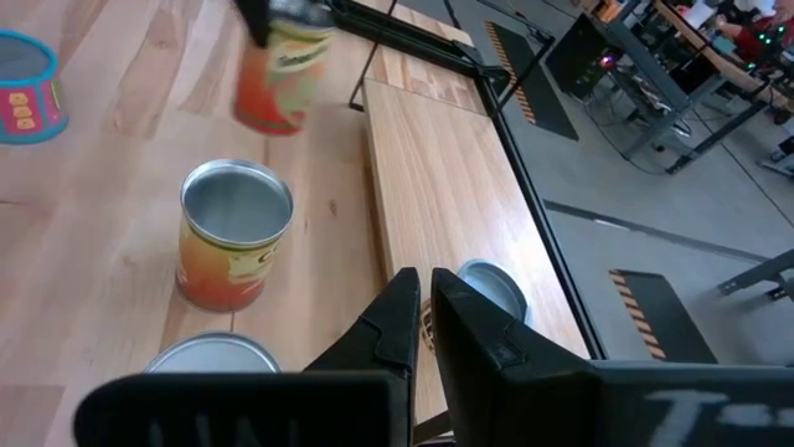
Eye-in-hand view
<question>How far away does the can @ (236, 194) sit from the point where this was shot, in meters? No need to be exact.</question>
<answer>0.26 meters</answer>
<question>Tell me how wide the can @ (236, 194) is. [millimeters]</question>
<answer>61 millimeters</answer>
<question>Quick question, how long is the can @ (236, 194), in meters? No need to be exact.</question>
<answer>0.11 meters</answer>
